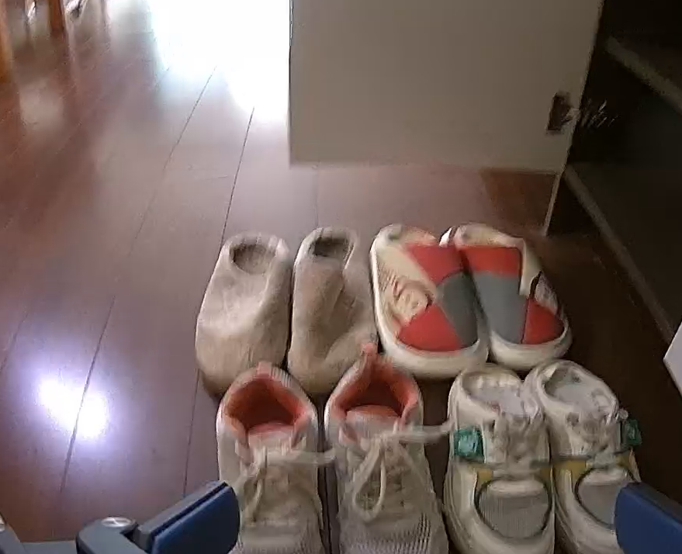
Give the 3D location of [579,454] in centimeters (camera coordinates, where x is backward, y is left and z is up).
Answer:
(-47.1, -21.4, -15.9)

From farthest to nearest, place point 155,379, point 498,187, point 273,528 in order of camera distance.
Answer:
1. point 498,187
2. point 155,379
3. point 273,528

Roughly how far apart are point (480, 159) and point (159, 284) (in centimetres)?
48.3

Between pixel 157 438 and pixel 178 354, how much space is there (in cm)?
12.2

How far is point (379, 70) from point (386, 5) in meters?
0.090

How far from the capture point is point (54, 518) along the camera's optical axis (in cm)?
49.9

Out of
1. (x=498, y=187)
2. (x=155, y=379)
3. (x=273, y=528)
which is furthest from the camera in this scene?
(x=498, y=187)

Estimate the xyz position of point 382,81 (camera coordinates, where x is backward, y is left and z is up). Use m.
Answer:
(-0.737, -0.049, 0.261)

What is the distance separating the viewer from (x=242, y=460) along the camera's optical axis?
0.463 metres

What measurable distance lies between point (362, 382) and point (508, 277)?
0.237 meters

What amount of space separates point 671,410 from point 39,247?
0.954 meters

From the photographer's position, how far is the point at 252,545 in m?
0.432

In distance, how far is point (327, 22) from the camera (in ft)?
2.263

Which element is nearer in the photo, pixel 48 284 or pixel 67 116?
pixel 48 284

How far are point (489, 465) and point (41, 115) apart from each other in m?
1.362

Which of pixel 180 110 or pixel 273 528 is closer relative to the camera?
pixel 273 528

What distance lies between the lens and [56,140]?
3.837 feet

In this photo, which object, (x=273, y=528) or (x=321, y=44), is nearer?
(x=273, y=528)

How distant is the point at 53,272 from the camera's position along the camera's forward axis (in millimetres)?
805

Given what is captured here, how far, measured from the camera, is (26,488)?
0.524 m

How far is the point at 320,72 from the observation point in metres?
0.727

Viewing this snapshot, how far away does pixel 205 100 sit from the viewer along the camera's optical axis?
1.305 metres

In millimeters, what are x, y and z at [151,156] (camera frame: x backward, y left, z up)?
(-1079, 376, 241)
